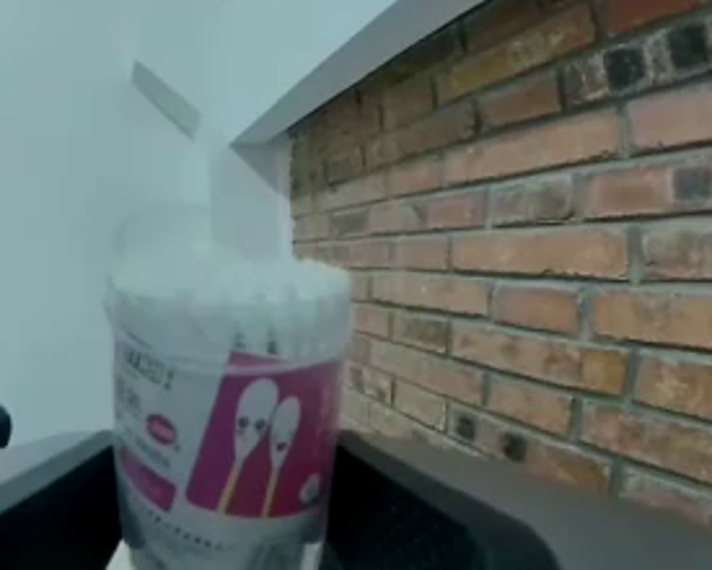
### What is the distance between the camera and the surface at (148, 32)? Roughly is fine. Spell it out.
Seventy-two centimetres

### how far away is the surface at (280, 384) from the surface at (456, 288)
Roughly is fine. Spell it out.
Fifty-two centimetres

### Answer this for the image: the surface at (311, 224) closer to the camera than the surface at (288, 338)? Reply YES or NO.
NO

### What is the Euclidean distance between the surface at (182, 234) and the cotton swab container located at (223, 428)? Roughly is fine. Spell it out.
Ninety-five centimetres

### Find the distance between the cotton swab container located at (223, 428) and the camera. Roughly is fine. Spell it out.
Six centimetres

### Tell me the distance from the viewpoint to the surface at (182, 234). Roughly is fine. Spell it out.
Ninety-one centimetres

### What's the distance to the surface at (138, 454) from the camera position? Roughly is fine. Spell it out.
Six centimetres

